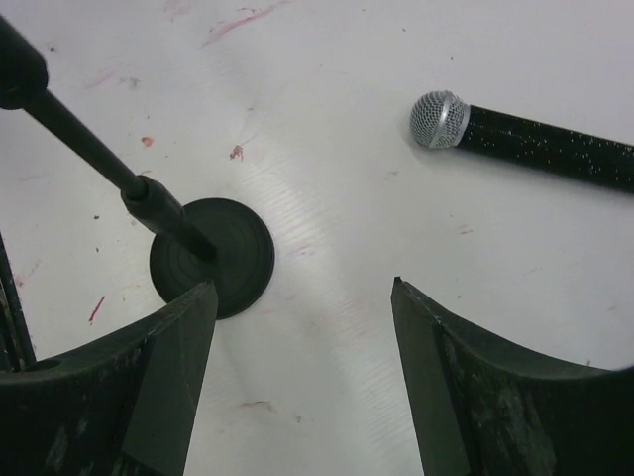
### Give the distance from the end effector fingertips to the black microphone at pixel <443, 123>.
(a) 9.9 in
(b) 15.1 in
a

